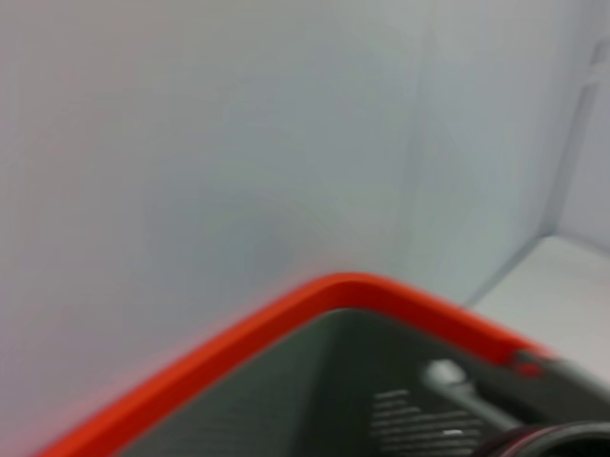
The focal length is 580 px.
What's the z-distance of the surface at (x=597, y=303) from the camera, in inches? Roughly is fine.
Looks like 26 in.
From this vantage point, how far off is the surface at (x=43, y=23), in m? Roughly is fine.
0.19 m, roughly.
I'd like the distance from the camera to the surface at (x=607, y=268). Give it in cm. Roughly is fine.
The surface at (x=607, y=268) sits about 72 cm away.
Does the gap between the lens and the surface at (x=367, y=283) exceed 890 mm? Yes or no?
No
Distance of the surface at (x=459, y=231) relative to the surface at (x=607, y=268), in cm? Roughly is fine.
Somewhere around 29 cm.
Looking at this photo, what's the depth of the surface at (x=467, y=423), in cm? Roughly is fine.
Somewhere near 38 cm.
